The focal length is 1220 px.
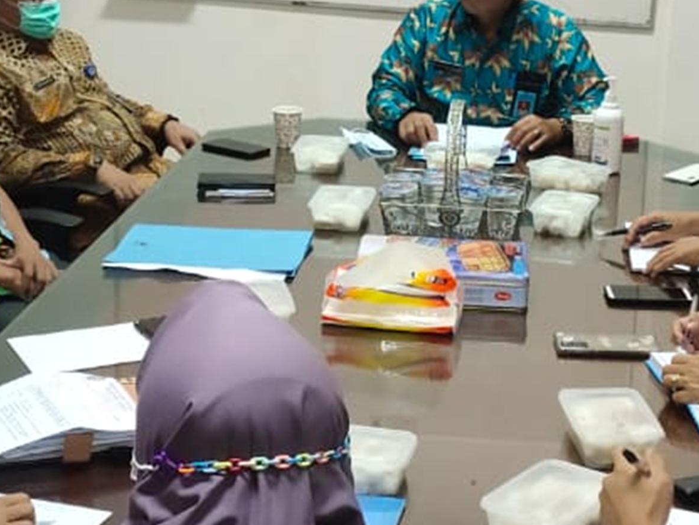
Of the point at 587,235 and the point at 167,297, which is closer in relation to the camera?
the point at 167,297

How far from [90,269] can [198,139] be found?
140cm

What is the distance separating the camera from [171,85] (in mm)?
4499

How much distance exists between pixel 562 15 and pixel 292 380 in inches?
103

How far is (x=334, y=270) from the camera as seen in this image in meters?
2.07

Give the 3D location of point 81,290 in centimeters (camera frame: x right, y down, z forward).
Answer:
(-44, 5, 200)

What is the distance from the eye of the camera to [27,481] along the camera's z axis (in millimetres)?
1390

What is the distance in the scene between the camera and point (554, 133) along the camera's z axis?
3050 mm

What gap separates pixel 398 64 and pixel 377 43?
40.3 inches

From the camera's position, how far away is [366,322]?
1848mm

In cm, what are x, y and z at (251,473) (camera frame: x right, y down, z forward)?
(-7, 16, 92)

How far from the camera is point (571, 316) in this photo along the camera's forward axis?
196cm

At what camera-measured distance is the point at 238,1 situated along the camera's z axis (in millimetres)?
4372

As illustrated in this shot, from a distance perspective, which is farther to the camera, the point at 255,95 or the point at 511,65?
the point at 255,95

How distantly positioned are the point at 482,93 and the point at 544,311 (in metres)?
1.49

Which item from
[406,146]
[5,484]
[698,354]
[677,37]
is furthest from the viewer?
[677,37]

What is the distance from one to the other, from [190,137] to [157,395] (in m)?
2.64

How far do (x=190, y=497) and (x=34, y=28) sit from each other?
237 cm

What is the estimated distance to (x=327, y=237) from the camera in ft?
7.62

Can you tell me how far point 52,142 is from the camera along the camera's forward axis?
123 inches

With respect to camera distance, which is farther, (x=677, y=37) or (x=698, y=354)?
(x=677, y=37)

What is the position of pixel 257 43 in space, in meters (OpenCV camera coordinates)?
(-0.33, -0.80, 4.42)

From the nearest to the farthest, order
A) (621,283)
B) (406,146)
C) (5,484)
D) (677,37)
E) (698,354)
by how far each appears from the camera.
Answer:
(5,484), (698,354), (621,283), (406,146), (677,37)
